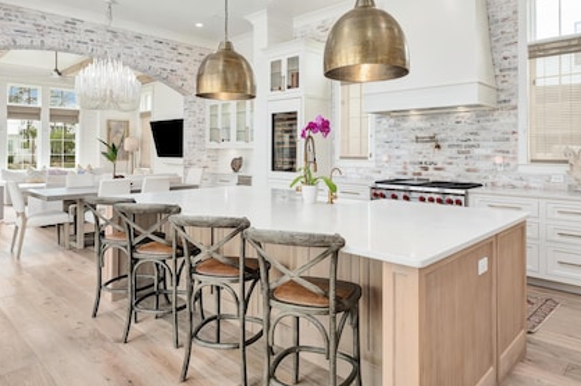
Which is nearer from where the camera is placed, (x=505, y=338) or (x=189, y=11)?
(x=505, y=338)

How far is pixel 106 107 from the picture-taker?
675cm

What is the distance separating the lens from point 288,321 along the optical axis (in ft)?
9.05

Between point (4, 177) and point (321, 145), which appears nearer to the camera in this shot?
point (321, 145)

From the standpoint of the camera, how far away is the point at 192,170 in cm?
756

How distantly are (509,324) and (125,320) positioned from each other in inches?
104

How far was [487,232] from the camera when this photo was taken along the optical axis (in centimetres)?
192

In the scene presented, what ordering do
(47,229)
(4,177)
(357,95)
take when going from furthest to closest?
1. (4,177)
2. (47,229)
3. (357,95)

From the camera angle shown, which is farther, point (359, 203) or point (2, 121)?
point (2, 121)

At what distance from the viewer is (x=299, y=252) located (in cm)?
256

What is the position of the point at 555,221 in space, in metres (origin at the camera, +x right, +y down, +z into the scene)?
(2.33, 0.24, 3.62)

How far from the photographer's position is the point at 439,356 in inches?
68.3

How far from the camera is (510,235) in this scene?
2.30 metres

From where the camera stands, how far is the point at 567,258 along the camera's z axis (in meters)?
3.59

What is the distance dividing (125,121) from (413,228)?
39.0 ft

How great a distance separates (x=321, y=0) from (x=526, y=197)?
357 cm

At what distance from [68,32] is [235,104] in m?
2.56

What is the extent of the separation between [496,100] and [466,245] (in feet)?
10.2

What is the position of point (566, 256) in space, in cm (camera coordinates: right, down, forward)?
(240, 54, 359)

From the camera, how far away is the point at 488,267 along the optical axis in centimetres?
207

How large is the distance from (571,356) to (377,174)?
313cm

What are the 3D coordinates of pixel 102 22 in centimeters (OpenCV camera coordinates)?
(-280, -256, 629)

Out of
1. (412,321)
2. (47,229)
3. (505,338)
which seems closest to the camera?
(412,321)
